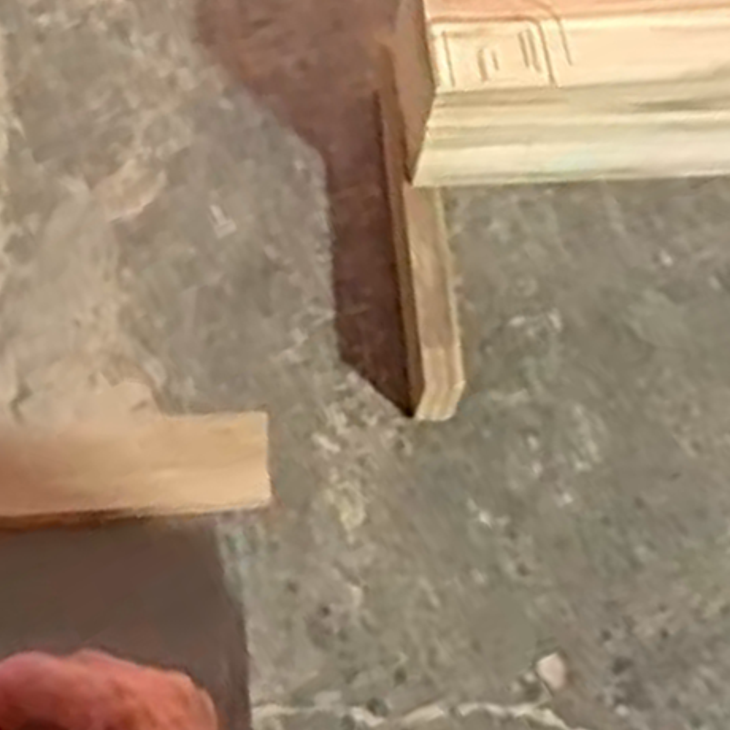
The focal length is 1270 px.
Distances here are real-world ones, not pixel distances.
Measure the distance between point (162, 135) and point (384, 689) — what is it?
733mm

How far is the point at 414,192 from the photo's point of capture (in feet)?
5.100

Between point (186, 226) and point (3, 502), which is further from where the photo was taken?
point (186, 226)

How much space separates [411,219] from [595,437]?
33.2 centimetres

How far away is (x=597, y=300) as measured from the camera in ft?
5.134

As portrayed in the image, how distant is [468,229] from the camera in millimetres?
1590

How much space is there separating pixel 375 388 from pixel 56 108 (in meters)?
0.568

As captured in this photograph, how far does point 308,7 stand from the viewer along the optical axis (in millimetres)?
1720

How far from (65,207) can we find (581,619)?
78.0cm

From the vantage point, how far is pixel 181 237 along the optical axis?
5.141 feet

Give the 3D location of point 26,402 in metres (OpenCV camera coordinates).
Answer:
(-0.391, 0.042, 1.464)

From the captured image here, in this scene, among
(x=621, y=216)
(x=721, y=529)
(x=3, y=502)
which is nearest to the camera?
(x=3, y=502)

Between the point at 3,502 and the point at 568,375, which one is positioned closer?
the point at 3,502

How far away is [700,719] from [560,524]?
0.238 meters

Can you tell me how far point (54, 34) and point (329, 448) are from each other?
2.264 feet

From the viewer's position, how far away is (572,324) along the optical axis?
1551 mm

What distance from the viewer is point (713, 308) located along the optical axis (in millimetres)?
1570

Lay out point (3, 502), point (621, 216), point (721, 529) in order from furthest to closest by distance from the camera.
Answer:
point (621, 216)
point (721, 529)
point (3, 502)

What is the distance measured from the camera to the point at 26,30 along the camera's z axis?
5.491ft

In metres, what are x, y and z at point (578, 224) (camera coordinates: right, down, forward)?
(0.269, -0.179, 1.613)

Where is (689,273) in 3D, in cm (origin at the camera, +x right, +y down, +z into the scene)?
(39.8, -11.5, 158.6)

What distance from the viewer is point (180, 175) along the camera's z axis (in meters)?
1.601
